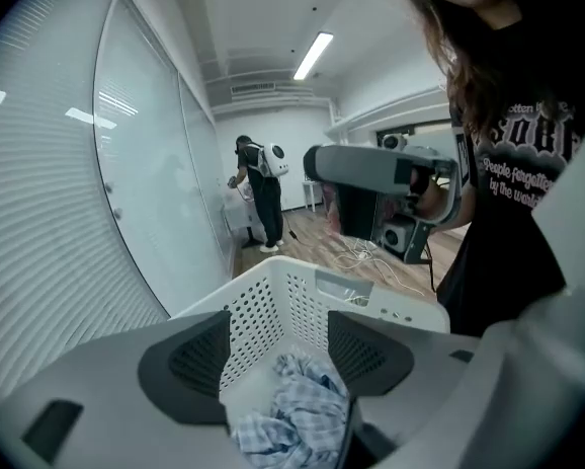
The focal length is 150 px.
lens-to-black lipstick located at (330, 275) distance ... No black lipstick visible
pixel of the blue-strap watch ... Not in view
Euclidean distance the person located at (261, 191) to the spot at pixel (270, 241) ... 0.67 metres
